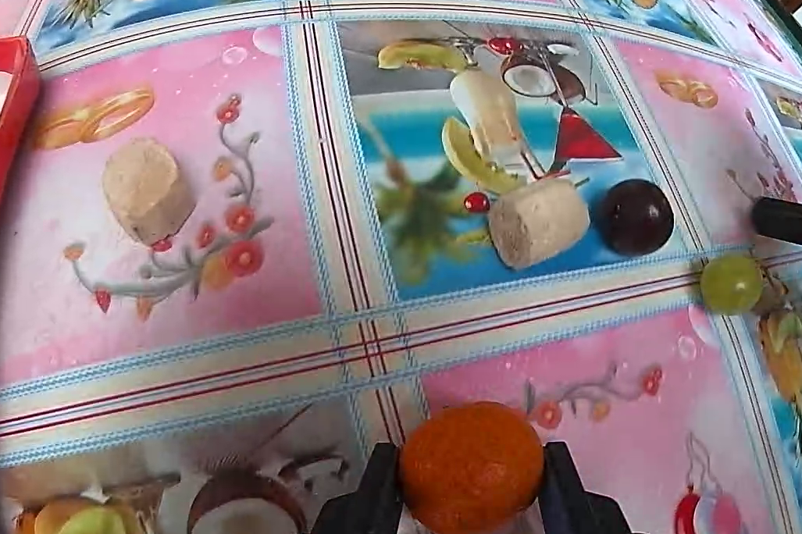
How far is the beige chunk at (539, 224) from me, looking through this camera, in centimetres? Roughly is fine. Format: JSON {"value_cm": 14}
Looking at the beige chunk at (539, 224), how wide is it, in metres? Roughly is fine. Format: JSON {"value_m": 0.03}
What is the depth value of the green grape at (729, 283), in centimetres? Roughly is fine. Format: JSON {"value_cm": 17}
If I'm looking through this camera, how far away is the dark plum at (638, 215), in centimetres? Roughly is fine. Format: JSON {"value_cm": 16}
